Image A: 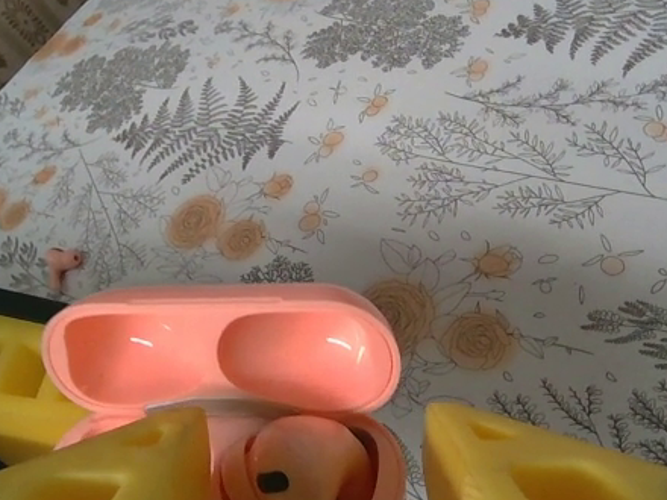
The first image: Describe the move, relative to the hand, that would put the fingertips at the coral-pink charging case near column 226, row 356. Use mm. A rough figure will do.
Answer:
Approximately 15 millimetres left, 9 millimetres up and 8 millimetres forward.
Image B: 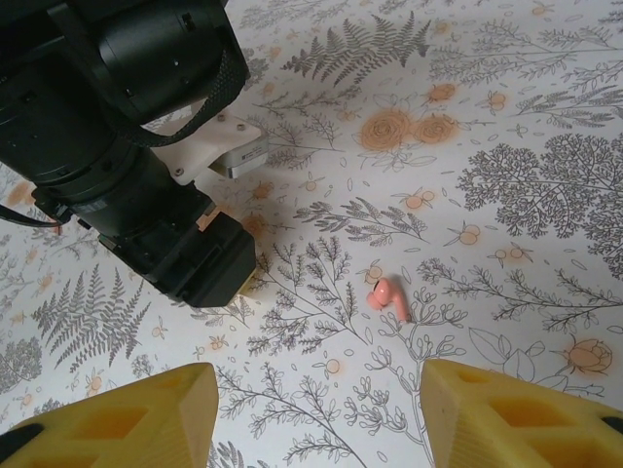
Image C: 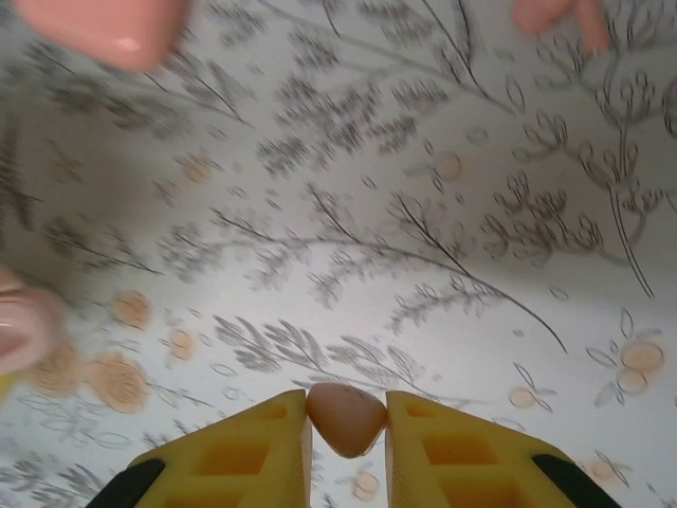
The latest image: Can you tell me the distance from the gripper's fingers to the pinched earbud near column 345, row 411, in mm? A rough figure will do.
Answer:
11 millimetres from the fingertips.
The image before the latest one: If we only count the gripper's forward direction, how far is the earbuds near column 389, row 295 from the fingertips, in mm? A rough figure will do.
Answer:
It's 136 millimetres.
